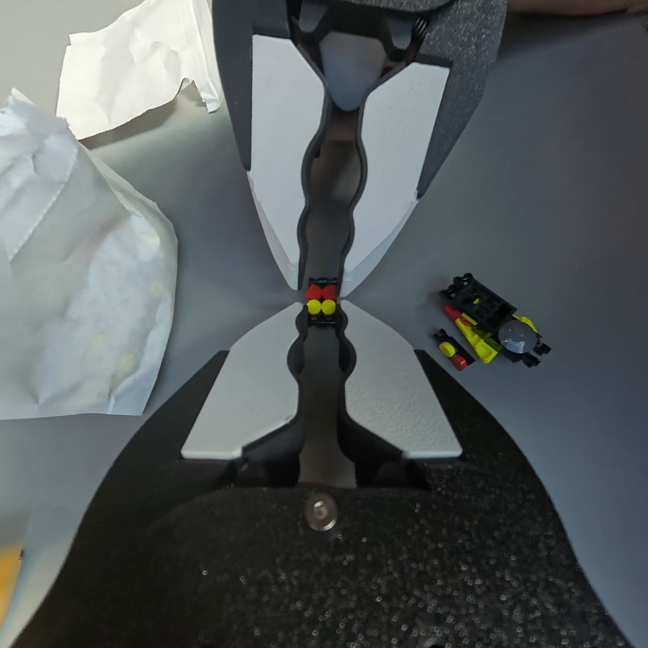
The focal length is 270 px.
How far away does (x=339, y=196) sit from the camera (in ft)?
0.575

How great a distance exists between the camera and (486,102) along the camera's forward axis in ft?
0.609

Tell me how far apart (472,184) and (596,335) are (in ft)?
0.354

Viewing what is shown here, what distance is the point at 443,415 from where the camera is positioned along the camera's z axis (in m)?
0.072

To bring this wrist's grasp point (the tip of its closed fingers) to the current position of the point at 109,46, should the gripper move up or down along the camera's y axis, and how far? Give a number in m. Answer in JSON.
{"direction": "up", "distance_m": 0.230}

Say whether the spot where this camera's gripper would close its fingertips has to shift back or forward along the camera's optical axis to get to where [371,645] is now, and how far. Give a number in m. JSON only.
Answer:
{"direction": "back", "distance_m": 0.108}

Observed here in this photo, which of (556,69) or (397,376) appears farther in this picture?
(556,69)

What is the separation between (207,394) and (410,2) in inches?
5.23

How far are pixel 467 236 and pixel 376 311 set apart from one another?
71mm

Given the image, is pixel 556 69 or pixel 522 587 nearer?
pixel 522 587

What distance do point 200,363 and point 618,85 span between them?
32.0 cm

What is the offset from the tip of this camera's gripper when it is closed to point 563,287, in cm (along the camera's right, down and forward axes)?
(12.9, -1.1, 0.2)

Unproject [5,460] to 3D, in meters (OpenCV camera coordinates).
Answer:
(-0.170, 0.073, 0.145)

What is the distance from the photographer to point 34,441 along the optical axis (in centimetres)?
14.7

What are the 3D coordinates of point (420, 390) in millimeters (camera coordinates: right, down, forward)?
(28, 20, 79)

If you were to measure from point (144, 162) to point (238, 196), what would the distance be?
82mm

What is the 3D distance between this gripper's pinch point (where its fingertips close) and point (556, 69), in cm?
23.7

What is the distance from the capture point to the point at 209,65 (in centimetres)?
20.3

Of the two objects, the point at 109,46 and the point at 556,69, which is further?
the point at 109,46

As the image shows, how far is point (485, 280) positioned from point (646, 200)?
0.344 ft

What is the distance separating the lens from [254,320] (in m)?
0.156

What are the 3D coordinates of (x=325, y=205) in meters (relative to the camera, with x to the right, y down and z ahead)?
(0.001, -0.076, 0.174)

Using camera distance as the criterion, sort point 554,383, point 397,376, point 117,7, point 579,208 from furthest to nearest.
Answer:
point 117,7 → point 579,208 → point 554,383 → point 397,376

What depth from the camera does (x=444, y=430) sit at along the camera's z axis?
0.068 metres

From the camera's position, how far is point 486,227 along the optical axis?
16.0cm

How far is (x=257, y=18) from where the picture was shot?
8.9 centimetres

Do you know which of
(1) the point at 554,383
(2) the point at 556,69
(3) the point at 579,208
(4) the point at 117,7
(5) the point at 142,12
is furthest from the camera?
(4) the point at 117,7
